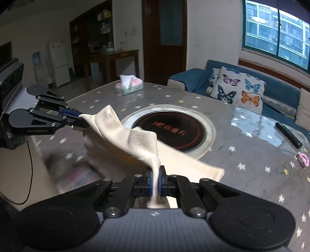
Physically, the tissue box seen at 129,84 is about 15.0 cm in length.
Measured from the camera, the table seen at 242,139 is 41.5 cm away.
The distance from the tissue box seen at 129,84 to the cream cloth seen at 124,136 is 59.9 cm.
Comparing the tissue box seen at 129,84 with the round black cooktop seen at 170,134, the object at greater depth is the tissue box.
